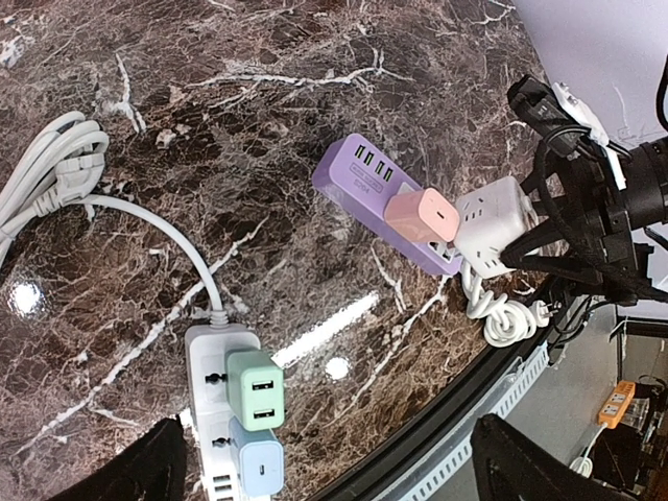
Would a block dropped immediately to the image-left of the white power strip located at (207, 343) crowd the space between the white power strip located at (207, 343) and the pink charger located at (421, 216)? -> No
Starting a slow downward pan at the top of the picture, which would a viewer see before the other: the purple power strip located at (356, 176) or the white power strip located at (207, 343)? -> The purple power strip
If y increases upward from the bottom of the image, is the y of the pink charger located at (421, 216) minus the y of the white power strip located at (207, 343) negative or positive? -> Positive
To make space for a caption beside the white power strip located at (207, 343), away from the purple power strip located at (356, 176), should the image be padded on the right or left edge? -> Left
